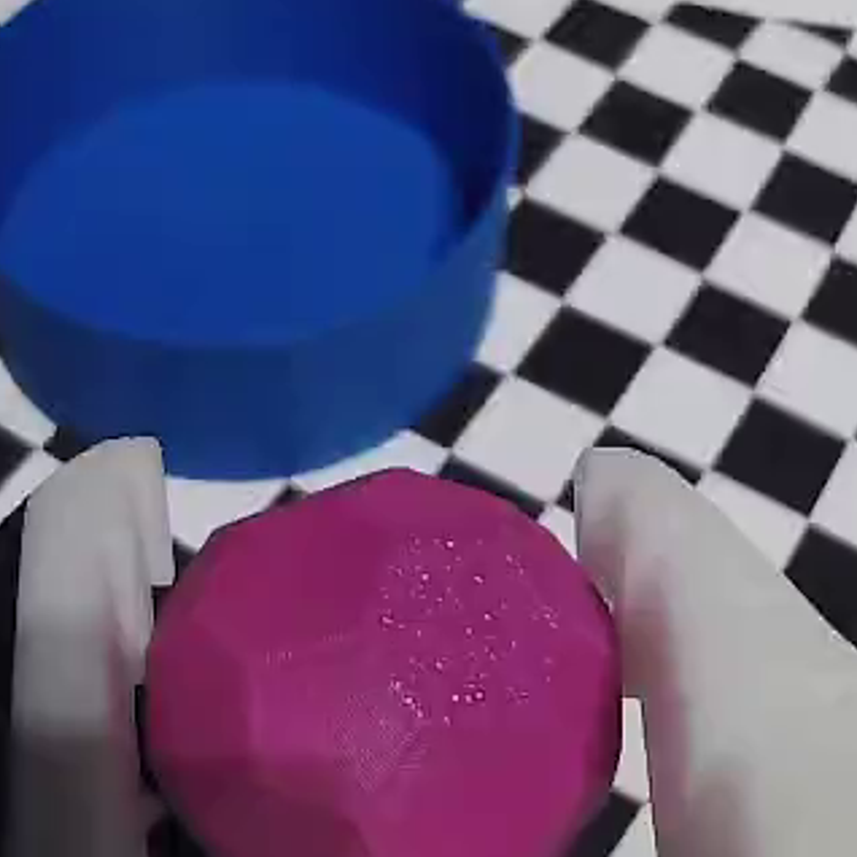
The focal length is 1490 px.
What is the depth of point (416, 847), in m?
0.086
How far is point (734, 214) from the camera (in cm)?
29.5
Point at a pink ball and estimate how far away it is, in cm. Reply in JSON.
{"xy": [384, 704], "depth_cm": 8.9}
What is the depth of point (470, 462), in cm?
25.6
